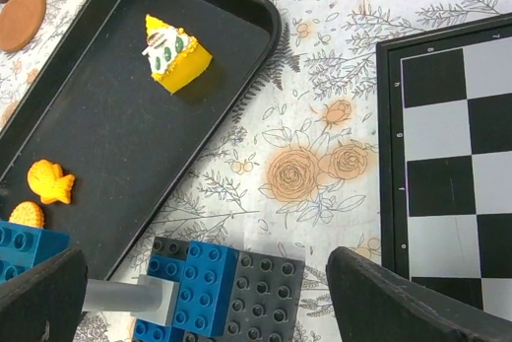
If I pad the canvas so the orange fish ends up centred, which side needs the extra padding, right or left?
left
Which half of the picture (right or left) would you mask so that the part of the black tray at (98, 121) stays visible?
right
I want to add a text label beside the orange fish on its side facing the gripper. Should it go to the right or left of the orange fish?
right
